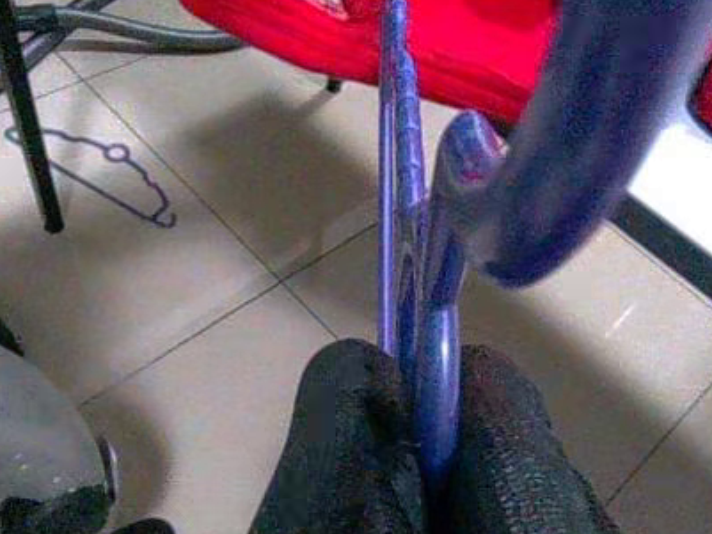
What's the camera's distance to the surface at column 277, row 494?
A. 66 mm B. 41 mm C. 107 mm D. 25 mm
A.
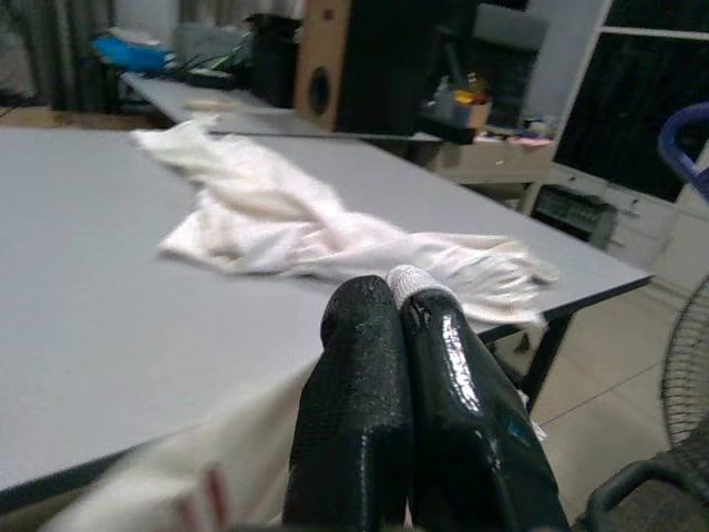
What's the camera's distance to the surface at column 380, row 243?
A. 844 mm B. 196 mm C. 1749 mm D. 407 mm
D.
